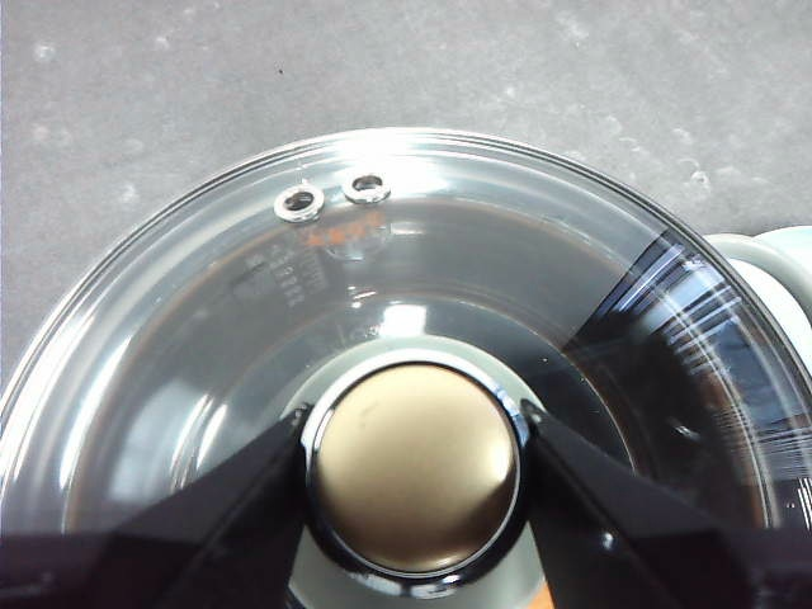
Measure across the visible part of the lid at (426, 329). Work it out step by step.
Actual size ≈ 20.4 cm
Edges: (40, 334), (775, 326)
Size in the image = sqrt((775 - 40)^2 + (334 - 326)^2) = 735 px
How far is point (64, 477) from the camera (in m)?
0.152
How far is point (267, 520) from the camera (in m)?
0.101
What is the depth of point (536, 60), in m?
0.398
